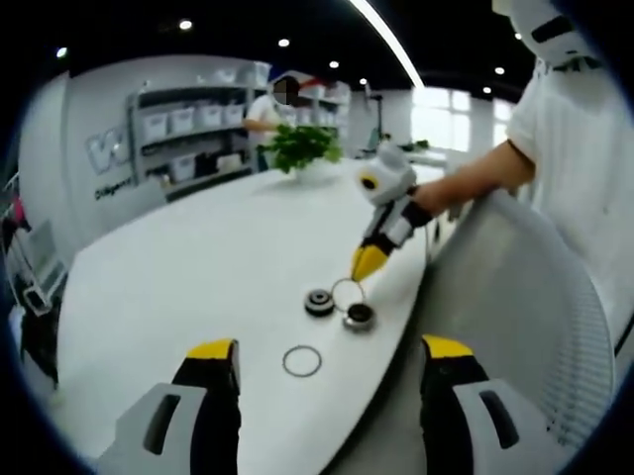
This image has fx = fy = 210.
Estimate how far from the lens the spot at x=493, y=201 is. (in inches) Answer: 9.6in
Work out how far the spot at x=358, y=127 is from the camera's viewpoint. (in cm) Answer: 451.8cm
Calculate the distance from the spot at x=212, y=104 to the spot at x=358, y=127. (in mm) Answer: 3508mm
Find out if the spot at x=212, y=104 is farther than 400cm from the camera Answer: no
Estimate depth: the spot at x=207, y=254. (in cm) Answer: 43.7cm
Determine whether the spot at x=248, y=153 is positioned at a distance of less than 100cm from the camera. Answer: no
